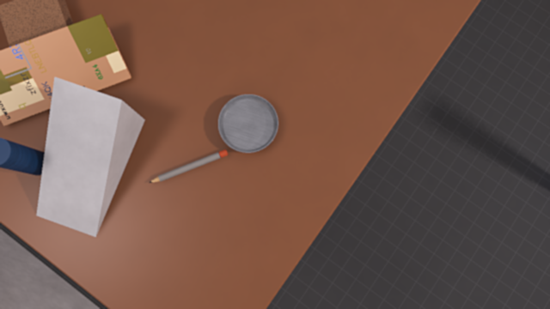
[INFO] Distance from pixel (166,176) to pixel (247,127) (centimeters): 11.9 centimetres
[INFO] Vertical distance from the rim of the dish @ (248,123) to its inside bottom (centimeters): 1.0 centimetres
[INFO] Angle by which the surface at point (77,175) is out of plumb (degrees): 62 degrees
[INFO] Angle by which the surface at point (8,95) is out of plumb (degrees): 63 degrees
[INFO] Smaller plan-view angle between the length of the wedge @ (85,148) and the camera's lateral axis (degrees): 71 degrees
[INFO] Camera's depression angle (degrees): 80 degrees
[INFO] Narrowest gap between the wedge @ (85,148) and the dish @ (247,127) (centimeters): 9.6 centimetres
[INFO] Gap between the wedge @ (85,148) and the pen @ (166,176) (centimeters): 3.7 centimetres
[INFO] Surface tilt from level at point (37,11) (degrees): 0 degrees
